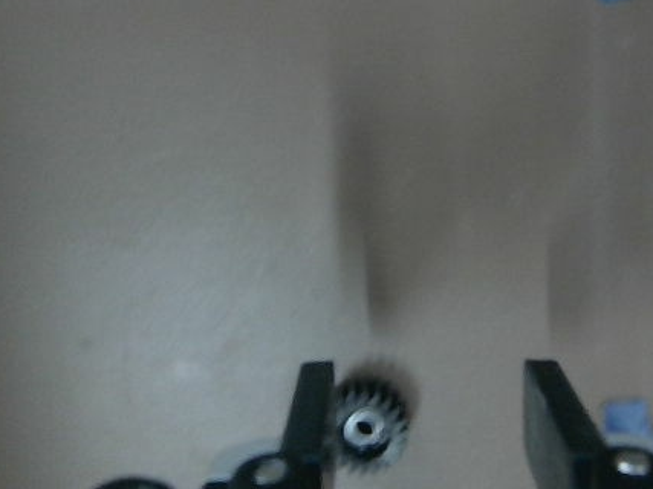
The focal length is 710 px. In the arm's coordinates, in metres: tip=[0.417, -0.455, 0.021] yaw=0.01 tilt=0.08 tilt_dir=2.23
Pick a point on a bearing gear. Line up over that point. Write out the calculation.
Bearing gear: at (370, 430)
Where the gripper would land: (427, 368)
Error right in the image ≈ -0.015 m
Error up in the image ≈ -0.016 m
Image right, in the arm's axes = (cos(yaw), sin(yaw)) = (cos(0.01), sin(0.01)) = (1.000, 0.010)
Image up, in the arm's axes = (-sin(yaw), cos(yaw)) = (-0.010, 1.000)
Move = error right · image right + error up · image up = -0.015 · (1.000, 0.010) + (-0.016) · (-0.010, 1.000) = (-0.015, -0.016) m
New position = tip + move = (0.417, -0.455) + (-0.015, -0.016) = (0.402, -0.471) m
Distance to move = √((-0.015)² + (-0.016)²) = 0.022 m
Lined up to begin with (within 0.02 m)? 0.022 ≥ 0.02, so no
